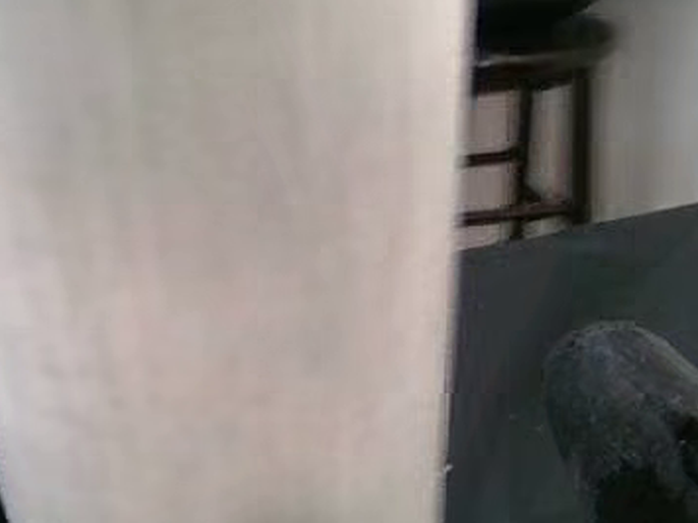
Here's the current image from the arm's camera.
Quick one: depth of point (191, 148)? Answer: roughly 4.4 centimetres
Which one's further back, point (154, 390) or point (683, 124)? Answer: point (683, 124)
What's the z-distance of point (286, 500) from the camera? Answer: roughly 5.5 centimetres
Checking: how far is point (48, 183) from my camera right now? Answer: roughly 4.5 centimetres
Quick check: how far is point (154, 390) from point (191, 148)? Answer: roughly 1.6 centimetres
How far is point (181, 352) from me, looking through this camera? Answer: roughly 4.9 centimetres
